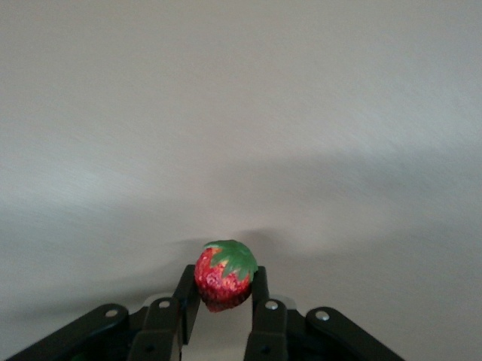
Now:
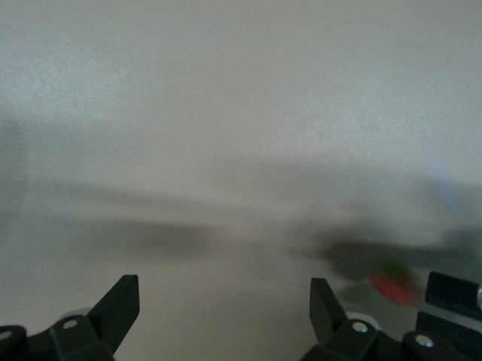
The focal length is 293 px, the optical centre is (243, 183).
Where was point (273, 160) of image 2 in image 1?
[272, 266]
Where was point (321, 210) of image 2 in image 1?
[359, 311]
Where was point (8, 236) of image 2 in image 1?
out of view
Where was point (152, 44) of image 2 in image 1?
[83, 173]
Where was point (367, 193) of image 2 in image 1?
[414, 271]
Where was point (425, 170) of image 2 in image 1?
out of view
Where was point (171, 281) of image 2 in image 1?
out of view
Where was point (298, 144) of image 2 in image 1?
[299, 236]
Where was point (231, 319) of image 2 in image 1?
out of view
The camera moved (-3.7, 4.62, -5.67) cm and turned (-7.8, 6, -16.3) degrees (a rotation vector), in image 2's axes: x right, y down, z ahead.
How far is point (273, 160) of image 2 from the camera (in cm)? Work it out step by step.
Same point in image 1: (272, 266)
Lens distortion: small
With the camera's turn undone = (272, 266) rotated by (7.8, -6, 16.3) degrees = (223, 225)
Disparity in y = 225 − 160 = 65 px
Pixels from centre = 225 − 183 = 42 px
Depth = (focal length × move down − pixels from centre × move ahead) ÷ disparity = (293 × 4.62 − 42 × (-5.67)) ÷ 65 = (1353.66 − (-238.14)) ÷ 65 = 1591.8 ÷ 65 = 24.5 cm
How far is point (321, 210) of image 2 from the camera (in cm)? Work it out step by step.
Same point in image 1: (359, 311)
Lens distortion: small
With the camera's turn undone = (359, 311) rotated by (7.8, -6, 16.3) degrees = (289, 284)
Disparity in y = 284 − 210 = 74 px
Pixels from centre = 284 − 183 = 101 px
Depth = (focal length × move down − pixels from centre × move ahead) ÷ disparity = (293 × 4.62 − 101 × (-5.67)) ÷ 74 = (1353.66 − (-572.67)) ÷ 74 = 1926.33 ÷ 74 = 26.0 cm
